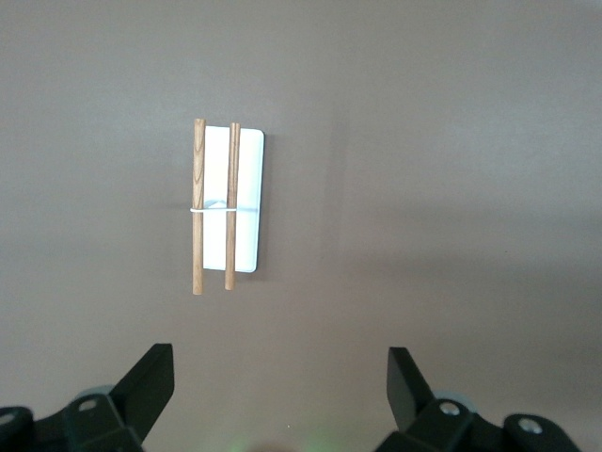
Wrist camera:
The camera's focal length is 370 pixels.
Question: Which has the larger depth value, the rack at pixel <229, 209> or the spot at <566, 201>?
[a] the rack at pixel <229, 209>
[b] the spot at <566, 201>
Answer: b

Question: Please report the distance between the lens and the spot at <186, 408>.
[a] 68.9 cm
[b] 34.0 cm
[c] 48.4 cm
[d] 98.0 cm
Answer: a

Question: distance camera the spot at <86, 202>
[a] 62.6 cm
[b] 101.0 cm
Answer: a

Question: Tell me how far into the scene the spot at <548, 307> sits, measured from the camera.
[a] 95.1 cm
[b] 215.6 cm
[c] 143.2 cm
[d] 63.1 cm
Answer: d

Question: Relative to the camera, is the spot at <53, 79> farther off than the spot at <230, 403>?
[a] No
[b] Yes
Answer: a

